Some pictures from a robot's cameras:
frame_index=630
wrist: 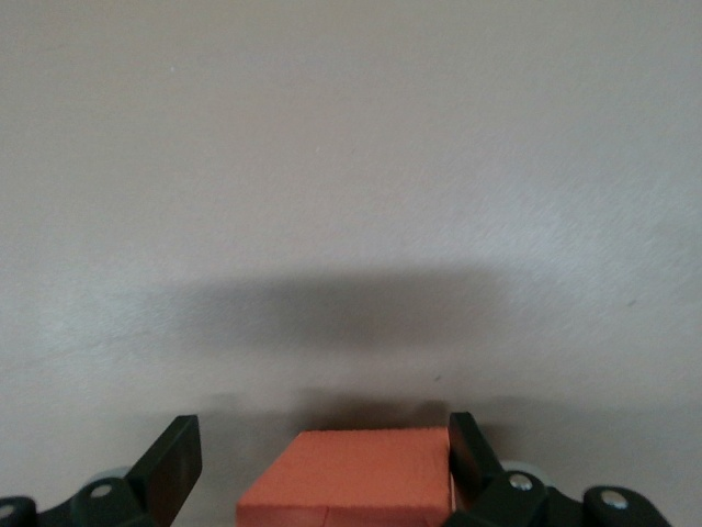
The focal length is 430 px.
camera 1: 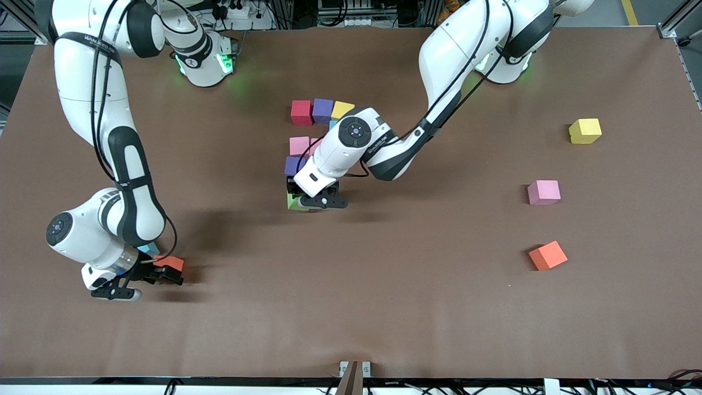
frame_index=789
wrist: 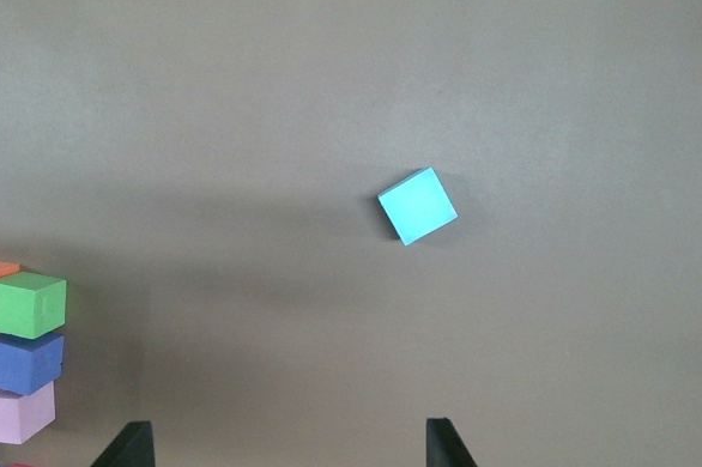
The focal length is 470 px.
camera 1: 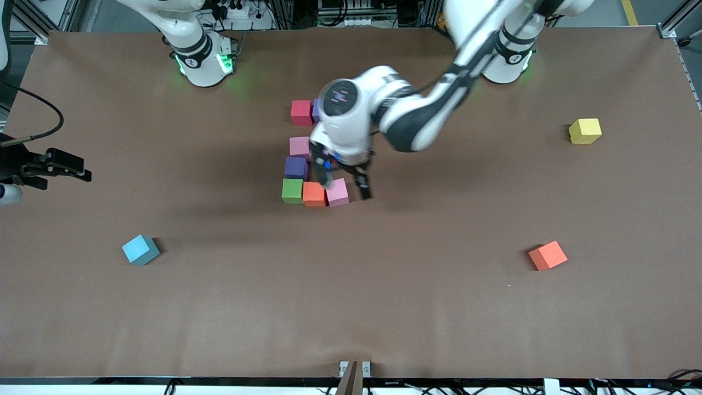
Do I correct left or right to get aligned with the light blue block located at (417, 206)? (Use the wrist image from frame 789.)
right

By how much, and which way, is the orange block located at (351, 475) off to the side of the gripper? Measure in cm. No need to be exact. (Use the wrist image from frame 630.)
right by 1 cm

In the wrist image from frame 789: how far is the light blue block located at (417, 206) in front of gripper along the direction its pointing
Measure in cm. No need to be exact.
32 cm

